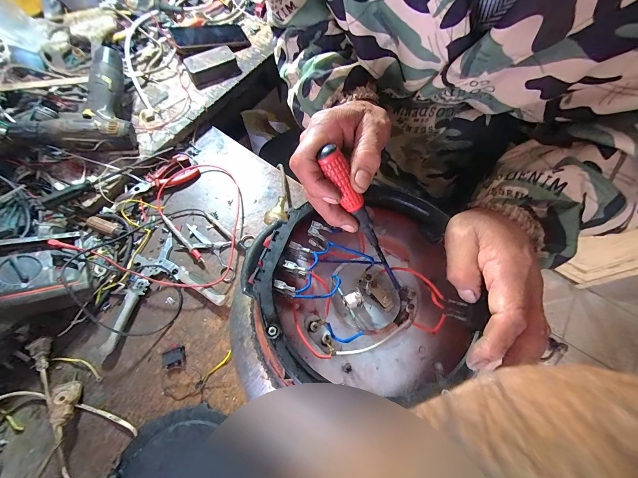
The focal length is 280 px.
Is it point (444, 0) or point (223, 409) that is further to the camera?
point (223, 409)

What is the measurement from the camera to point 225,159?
0.560m

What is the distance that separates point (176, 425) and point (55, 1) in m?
0.932

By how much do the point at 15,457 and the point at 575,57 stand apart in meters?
0.709

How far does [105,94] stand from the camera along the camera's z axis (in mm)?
513

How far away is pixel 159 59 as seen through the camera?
0.617m

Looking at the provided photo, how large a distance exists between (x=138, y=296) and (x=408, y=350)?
40.4 cm

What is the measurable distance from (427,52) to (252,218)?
0.370m

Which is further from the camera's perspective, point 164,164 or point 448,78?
point 164,164

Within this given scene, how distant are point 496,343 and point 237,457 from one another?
36.0 centimetres

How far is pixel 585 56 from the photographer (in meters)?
0.183

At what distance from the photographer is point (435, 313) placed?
28.1 centimetres

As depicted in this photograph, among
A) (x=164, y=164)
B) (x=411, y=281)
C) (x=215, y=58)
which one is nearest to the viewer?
(x=411, y=281)

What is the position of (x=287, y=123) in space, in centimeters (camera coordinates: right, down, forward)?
(-12.0, -43.4, 105.7)

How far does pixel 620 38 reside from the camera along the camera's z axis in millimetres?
173

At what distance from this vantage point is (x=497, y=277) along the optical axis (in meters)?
0.212

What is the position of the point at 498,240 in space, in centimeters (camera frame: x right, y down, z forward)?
(14.3, 0.1, 22.4)

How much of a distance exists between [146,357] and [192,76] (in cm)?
55.7

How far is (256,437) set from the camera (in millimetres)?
379

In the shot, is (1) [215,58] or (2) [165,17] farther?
(2) [165,17]

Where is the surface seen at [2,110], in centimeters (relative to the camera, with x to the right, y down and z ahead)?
(-56.3, -22.8, 49.9)

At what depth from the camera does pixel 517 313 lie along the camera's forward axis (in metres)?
0.194

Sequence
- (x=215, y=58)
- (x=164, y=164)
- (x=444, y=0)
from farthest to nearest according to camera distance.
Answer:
1. (x=215, y=58)
2. (x=164, y=164)
3. (x=444, y=0)
